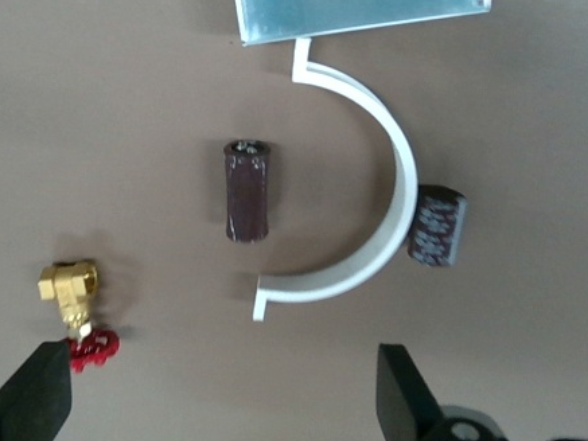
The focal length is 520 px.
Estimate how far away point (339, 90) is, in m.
0.301
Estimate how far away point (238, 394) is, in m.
0.428
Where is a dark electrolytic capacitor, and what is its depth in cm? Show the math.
Pixel: (246, 156)
Edge pixels: (246, 140), (246, 242)
Span in pixels = 242 - 140 = 102 px
Real span ≈ 6.6 cm
Distance from the camera = focal length × real span / span in pixels = 520 × 6.6 / 102 = 33.6 cm
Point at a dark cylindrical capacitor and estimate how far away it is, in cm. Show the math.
Pixel: (442, 206)
Edge pixels: (428, 265), (445, 186)
Span in pixels = √((445 - 428)² + (265 - 186)²) = 81 px
Real span ≈ 5.3 cm
Distance from the camera = focal length × real span / span in pixels = 520 × 5.3 / 81 = 34.0 cm
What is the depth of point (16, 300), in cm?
39.7
